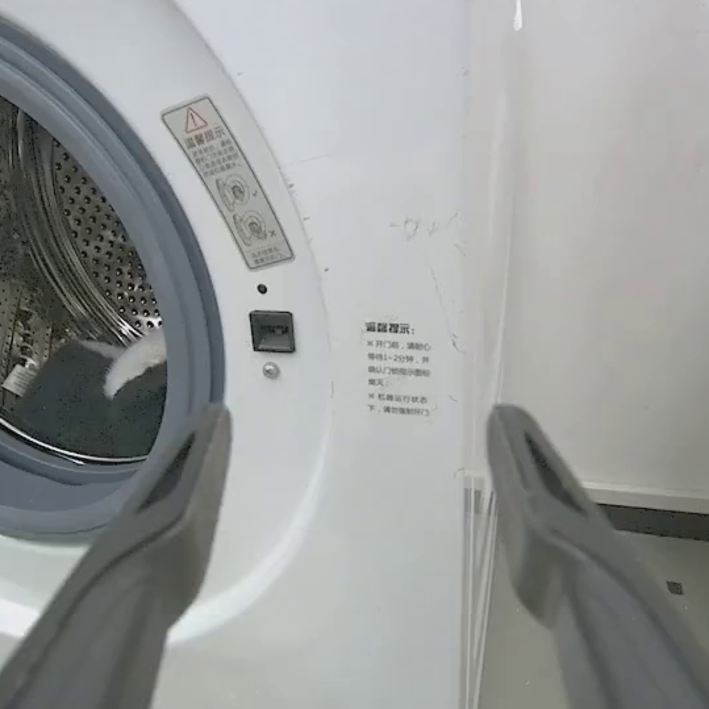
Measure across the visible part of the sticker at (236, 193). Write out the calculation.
Real size: about 8.2 cm
Edge pixels: (185, 104), (277, 264)
Apparent size = sqrt((277 - 185)^2 + (264 - 104)^2) = 185 px
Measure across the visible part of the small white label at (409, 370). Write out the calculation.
Real size: about 3.1 cm
Edge pixels: (366, 370), (433, 370)
Apparent size = 433 - 366 = 67 px
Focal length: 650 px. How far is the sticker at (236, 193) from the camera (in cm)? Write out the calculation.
Depth = focal length * real size / apparent size = 650 * 8.2 / 185 = 28.8 cm
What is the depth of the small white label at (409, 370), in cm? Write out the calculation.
Depth = focal length * real size / apparent size = 650 * 3.1 / 67 = 30.1 cm
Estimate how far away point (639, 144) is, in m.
0.680
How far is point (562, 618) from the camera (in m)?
0.081
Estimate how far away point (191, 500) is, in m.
0.087
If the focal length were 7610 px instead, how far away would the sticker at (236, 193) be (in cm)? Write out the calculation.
Depth = focal length * real size / apparent size = 7610 * 8.2 / 185 = 337.3 cm
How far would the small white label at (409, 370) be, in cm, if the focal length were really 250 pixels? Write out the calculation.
Depth = focal length * real size / apparent size = 250 * 3.1 / 67 = 11.6 cm
